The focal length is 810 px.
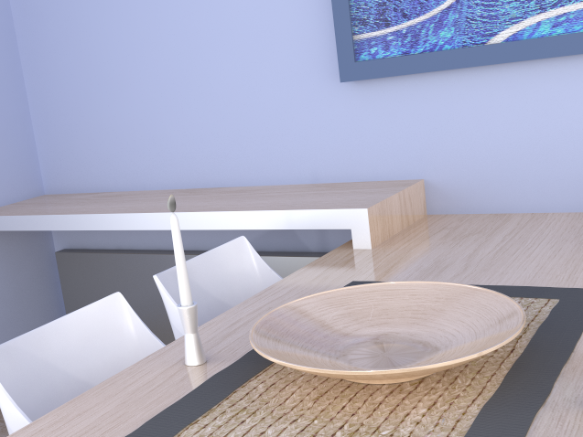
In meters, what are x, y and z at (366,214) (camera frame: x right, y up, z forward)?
(0.22, 0.01, 2.39)

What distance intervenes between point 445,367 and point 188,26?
2.14 metres

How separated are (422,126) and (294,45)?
1.79 feet

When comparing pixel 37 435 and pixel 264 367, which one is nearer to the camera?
pixel 37 435

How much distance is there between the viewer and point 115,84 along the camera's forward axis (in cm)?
333

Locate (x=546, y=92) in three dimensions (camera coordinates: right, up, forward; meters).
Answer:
(0.76, 0.38, 2.52)

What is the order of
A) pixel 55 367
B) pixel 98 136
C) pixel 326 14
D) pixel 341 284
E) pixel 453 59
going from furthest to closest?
1. pixel 98 136
2. pixel 326 14
3. pixel 453 59
4. pixel 341 284
5. pixel 55 367

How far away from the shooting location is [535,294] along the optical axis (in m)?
1.81

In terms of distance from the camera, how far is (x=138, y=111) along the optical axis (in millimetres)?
3301

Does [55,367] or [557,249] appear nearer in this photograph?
[55,367]

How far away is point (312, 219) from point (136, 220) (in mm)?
700

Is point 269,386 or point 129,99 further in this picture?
point 129,99

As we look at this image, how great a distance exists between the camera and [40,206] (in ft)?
10.9

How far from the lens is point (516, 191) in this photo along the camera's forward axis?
2632mm

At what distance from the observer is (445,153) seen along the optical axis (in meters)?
2.72

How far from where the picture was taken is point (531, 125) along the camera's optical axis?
2.56 meters

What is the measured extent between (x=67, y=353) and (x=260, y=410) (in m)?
0.69

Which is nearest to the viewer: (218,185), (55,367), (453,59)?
(55,367)

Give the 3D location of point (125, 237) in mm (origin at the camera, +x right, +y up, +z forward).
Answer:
(-722, -82, 3491)

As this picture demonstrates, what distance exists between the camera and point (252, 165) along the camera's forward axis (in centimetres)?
309

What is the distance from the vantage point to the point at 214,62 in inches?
121

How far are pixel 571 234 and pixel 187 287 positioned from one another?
120cm

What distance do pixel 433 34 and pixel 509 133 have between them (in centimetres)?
39
